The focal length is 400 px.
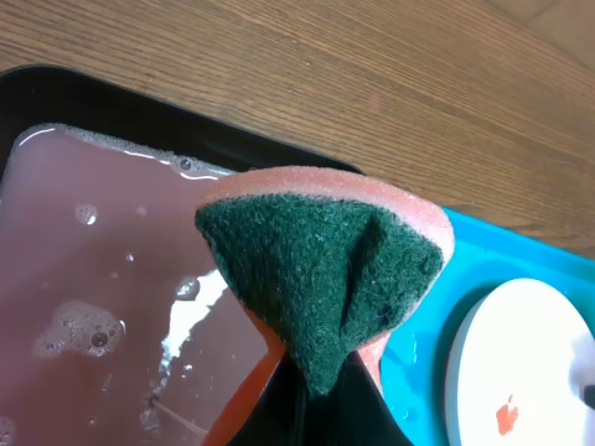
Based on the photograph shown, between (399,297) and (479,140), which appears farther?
(479,140)

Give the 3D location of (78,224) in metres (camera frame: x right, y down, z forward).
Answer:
(-0.100, 0.001, 0.190)

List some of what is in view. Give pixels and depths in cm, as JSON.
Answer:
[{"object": "sponge", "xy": [330, 265], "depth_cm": 7.7}]

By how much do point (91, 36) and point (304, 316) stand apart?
21.3 cm

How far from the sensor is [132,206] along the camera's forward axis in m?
0.203

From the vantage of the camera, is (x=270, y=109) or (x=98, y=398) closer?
(x=98, y=398)

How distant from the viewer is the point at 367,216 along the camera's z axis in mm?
75

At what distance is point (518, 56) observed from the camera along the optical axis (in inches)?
17.23

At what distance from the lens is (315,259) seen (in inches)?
3.00

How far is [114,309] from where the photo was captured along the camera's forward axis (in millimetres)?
188

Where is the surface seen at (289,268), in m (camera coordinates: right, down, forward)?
(-0.001, 0.009, 0.077)

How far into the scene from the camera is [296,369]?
0.258ft

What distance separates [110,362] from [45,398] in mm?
26

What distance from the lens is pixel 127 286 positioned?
0.193 metres

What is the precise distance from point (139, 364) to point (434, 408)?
191 millimetres

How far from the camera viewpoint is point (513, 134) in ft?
1.295

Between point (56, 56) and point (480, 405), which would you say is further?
point (480, 405)

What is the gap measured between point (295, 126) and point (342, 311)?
205 mm
